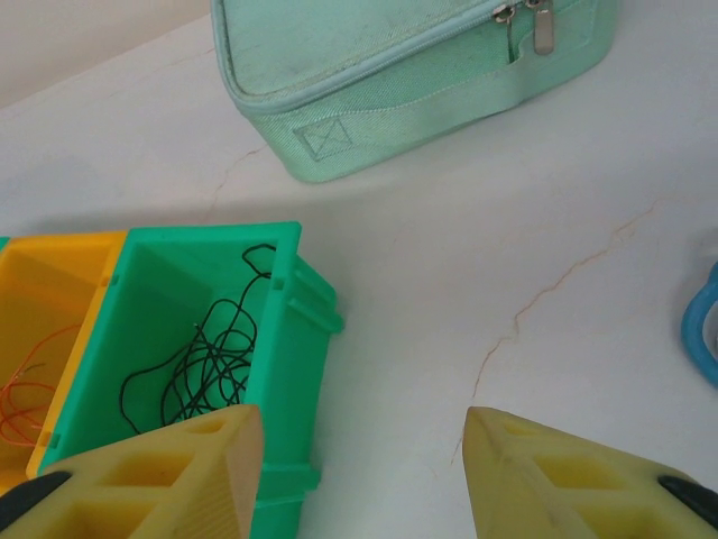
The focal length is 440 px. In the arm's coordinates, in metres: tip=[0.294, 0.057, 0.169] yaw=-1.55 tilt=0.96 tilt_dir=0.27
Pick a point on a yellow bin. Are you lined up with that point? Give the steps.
Yellow bin: pixel (56, 277)
Spot straight below the gripper: (463, 459)
Offset right in the picture ~ -0.274 m
Offset up in the picture ~ 0.122 m
Picture right, in the arm's axes = (cos(yaw), sin(yaw)) = (cos(-1.55), sin(-1.55)) = (0.021, -1.000)
Picture up, in the arm's axes = (-sin(yaw), cos(yaw)) = (1.000, 0.021)
Move = offset right * picture right + offset up * picture up = -0.274 * (0.021, -1.000) + 0.122 * (1.000, 0.021) = (0.116, 0.277) m
New position = tip + move = (0.294, 0.057) + (0.116, 0.277) = (0.410, 0.334) m
Length of the move = sqrt(0.116**2 + 0.277**2) = 0.300 m
Lined up (within 0.02 m)? 0.300 >= 0.02, so no
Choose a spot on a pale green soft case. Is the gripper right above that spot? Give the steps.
Pale green soft case: pixel (344, 83)
Spot straight below the gripper: (463, 459)
Offset right in the picture ~ -0.036 m
Offset up in the picture ~ 0.195 m
Picture right, in the arm's axes = (cos(yaw), sin(yaw)) = (cos(-1.55), sin(-1.55)) = (0.021, -1.000)
Picture up, in the arm's axes = (-sin(yaw), cos(yaw)) = (1.000, 0.021)
Move = offset right * picture right + offset up * picture up = -0.036 * (0.021, -1.000) + 0.195 * (1.000, 0.021) = (0.194, 0.040) m
New position = tip + move = (0.294, 0.057) + (0.194, 0.040) = (0.488, 0.097) m
Length of the move = sqrt(0.194**2 + 0.040**2) = 0.198 m
Lined up (within 0.02 m)? 0.198 >= 0.02, so no
